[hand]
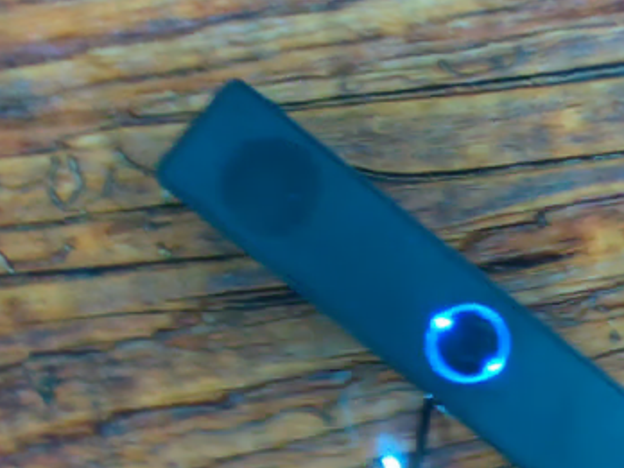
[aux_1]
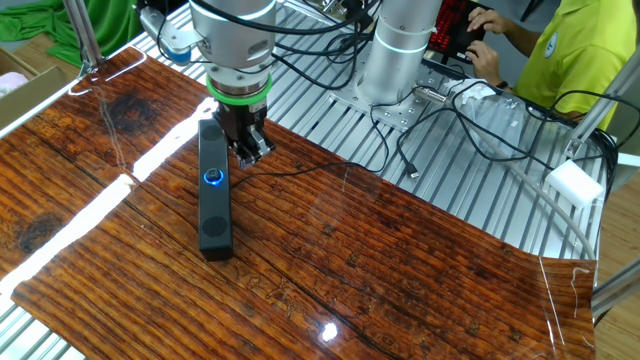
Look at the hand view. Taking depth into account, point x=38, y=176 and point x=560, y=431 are 29cm apart.
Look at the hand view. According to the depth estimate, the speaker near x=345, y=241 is 36cm from the camera.
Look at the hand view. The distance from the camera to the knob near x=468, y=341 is 36cm.
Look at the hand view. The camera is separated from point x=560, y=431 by 35cm.
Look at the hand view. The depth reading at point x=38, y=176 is 43cm.
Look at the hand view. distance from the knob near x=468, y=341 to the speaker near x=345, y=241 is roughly 7cm
